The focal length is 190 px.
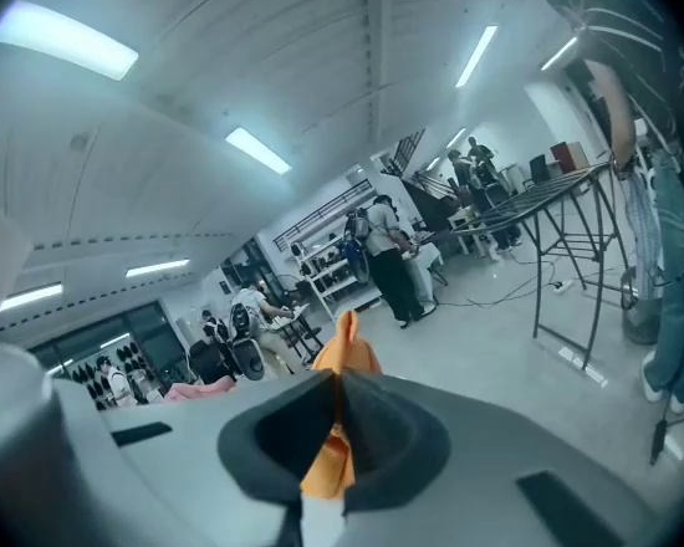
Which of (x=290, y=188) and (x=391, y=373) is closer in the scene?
(x=391, y=373)

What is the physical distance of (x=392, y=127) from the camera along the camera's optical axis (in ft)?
10.30

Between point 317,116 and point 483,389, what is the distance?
3267mm

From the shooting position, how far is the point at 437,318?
6.198ft

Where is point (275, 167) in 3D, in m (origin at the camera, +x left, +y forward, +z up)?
(0.840, 2.136, 1.359)

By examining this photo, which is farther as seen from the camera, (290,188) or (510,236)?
(290,188)

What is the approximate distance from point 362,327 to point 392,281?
109.7cm

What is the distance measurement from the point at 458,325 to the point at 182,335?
5245 millimetres

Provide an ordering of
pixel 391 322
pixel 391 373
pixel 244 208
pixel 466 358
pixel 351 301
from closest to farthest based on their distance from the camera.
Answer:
pixel 466 358 → pixel 391 373 → pixel 391 322 → pixel 244 208 → pixel 351 301

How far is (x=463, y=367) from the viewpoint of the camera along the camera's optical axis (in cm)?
112.2

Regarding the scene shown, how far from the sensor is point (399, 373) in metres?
1.45

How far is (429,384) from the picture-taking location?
3.819 ft

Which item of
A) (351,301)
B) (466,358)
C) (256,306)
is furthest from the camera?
(351,301)

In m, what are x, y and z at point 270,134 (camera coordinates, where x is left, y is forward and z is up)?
(0.884, 1.959, 1.741)

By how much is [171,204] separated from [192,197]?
0.997 ft

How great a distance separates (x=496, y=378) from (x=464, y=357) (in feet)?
1.08

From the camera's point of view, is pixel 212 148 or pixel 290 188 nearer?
pixel 212 148

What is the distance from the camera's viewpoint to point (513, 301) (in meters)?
1.34

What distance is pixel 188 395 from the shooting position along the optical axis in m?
1.50

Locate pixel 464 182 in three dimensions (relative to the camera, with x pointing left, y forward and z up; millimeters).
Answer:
(-1730, 2245, 1297)

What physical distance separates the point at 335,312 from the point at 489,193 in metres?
3.32

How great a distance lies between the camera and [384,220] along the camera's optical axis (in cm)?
202.1

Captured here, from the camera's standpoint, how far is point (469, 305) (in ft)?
5.71
